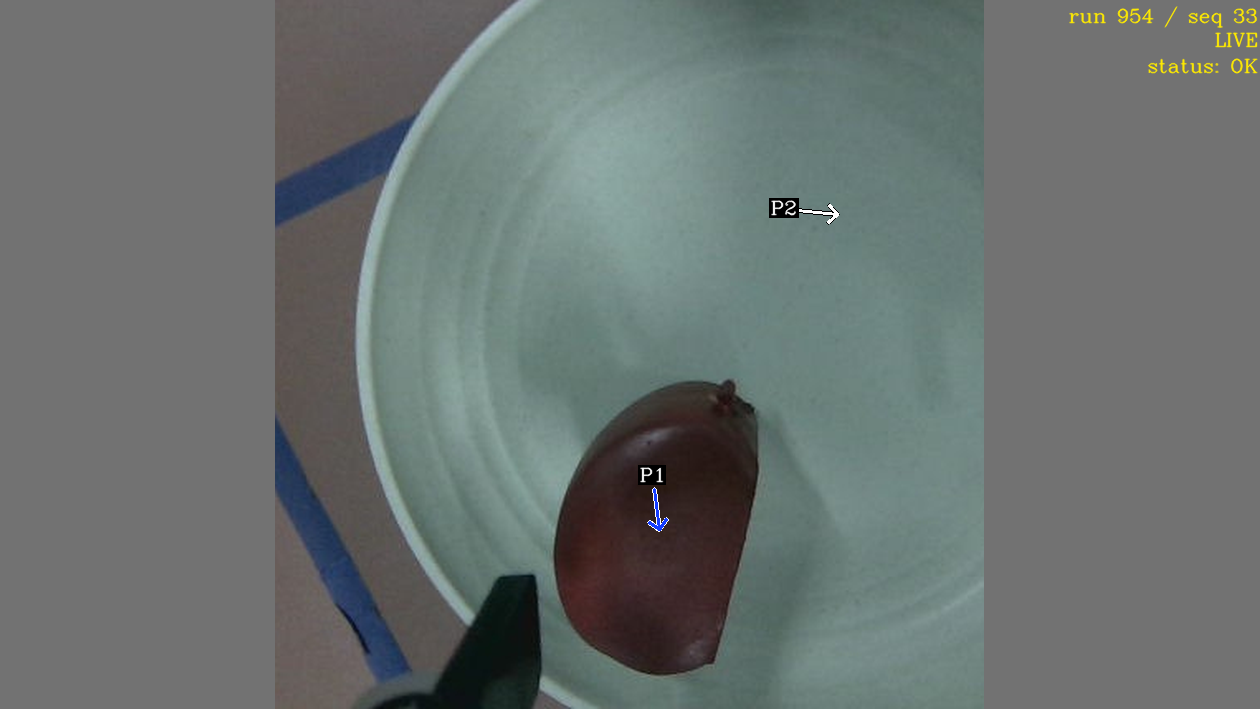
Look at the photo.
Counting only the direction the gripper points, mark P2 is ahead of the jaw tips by 0.040 m.
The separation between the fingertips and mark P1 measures 0.026 m.
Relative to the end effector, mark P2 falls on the right.
